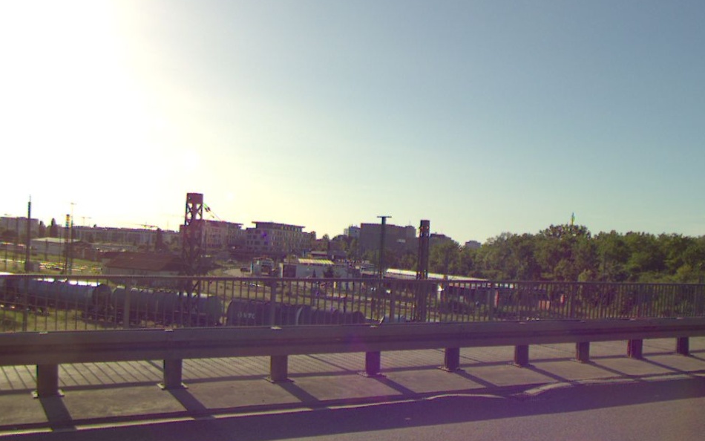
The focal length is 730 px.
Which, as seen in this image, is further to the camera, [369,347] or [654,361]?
[654,361]

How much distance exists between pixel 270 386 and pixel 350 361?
71.7 inches

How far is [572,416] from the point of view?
24.1 ft

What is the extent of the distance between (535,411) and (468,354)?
3102mm

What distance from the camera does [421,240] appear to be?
3681 cm

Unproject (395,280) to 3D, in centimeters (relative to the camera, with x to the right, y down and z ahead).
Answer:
(73, 102, 1293)

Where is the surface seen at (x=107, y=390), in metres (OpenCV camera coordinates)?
(-2.54, 1.68, 7.31)

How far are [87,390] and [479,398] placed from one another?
4.32 meters

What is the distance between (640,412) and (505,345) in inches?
159

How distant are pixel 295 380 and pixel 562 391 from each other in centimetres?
330

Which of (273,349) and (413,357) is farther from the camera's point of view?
(413,357)

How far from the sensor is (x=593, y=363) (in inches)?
427

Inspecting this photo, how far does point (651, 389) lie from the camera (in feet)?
29.8

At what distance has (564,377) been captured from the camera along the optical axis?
972 cm

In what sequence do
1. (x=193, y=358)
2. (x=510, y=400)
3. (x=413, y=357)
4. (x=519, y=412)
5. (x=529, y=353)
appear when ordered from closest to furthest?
1. (x=519, y=412)
2. (x=510, y=400)
3. (x=193, y=358)
4. (x=413, y=357)
5. (x=529, y=353)

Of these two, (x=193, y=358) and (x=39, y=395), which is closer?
(x=39, y=395)

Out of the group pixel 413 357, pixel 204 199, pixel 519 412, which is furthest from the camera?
pixel 204 199

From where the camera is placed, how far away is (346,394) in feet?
26.9

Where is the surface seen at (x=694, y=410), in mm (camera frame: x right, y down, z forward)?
(3627, 1955, 7963)

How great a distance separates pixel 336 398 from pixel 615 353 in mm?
5819

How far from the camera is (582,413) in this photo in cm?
754

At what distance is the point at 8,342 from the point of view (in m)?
6.88

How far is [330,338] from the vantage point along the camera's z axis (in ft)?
28.5
